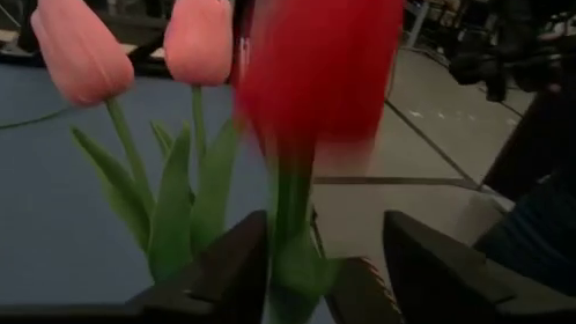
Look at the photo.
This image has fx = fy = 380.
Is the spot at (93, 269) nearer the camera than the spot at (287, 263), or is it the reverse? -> The spot at (287, 263).
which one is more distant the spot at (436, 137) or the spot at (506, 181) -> The spot at (436, 137).
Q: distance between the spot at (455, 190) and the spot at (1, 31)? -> 88.9 inches.
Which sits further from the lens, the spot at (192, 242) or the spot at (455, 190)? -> The spot at (455, 190).
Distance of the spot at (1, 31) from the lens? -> 32.5 inches.
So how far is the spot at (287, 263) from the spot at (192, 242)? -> 2.8 inches.
